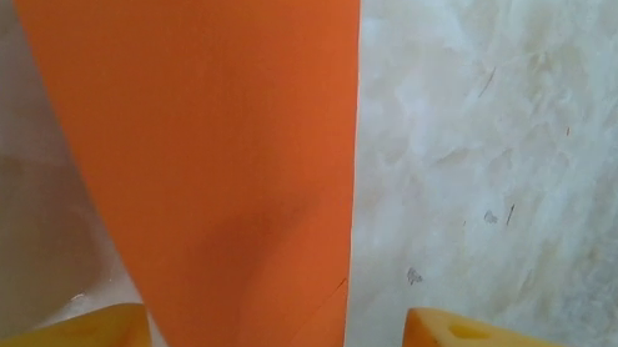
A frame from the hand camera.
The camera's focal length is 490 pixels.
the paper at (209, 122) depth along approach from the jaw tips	0.028 metres
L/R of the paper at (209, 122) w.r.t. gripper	left
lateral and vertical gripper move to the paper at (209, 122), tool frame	0.015 metres to the left and 0.031 metres up
